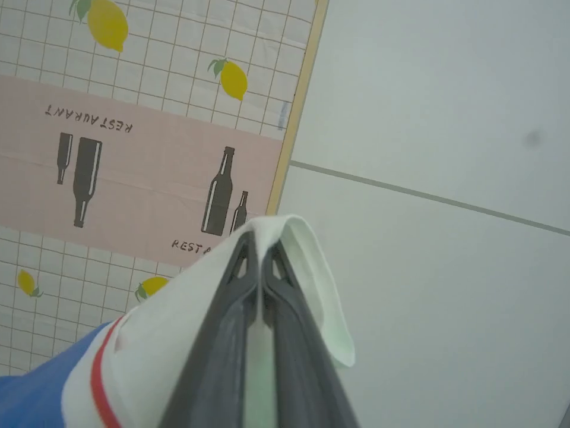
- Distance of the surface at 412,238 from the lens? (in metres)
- Estimated at 0.853 metres.
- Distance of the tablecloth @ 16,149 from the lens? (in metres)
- Estimated at 0.512 metres.
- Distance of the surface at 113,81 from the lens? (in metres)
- Estimated at 0.519 metres.
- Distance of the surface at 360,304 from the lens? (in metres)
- Estimated at 0.861 metres.
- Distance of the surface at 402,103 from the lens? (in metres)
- Estimated at 0.782 metres.
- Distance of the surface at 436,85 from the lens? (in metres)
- Estimated at 0.786 metres.
